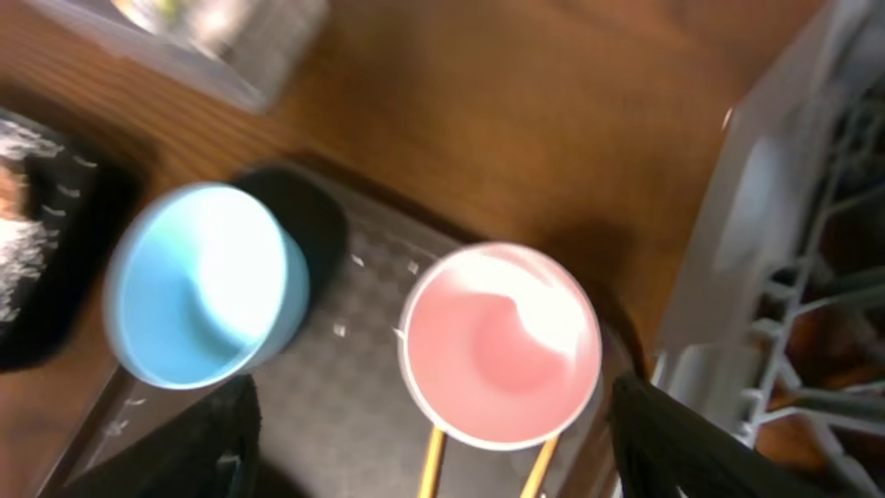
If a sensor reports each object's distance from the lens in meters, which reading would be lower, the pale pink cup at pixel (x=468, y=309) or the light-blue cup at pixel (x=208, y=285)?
the pale pink cup
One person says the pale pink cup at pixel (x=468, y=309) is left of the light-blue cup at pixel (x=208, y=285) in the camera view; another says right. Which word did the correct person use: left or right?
right
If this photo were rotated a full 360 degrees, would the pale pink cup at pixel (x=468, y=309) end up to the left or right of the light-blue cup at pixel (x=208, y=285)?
right
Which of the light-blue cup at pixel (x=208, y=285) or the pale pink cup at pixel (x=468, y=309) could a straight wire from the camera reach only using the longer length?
the light-blue cup
